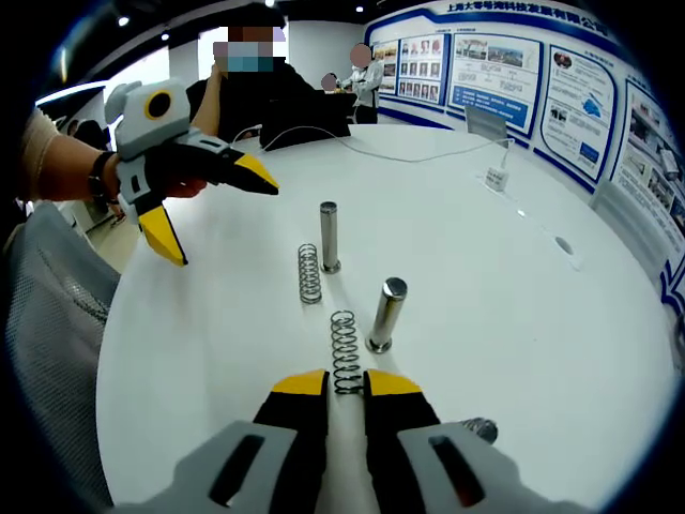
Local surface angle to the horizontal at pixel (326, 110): 72 deg
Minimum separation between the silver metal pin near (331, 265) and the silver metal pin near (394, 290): 0.06 m
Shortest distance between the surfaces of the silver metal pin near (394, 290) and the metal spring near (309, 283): 0.05 m
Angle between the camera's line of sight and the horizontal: 43 deg
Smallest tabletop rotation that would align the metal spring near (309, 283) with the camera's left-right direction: 82 deg
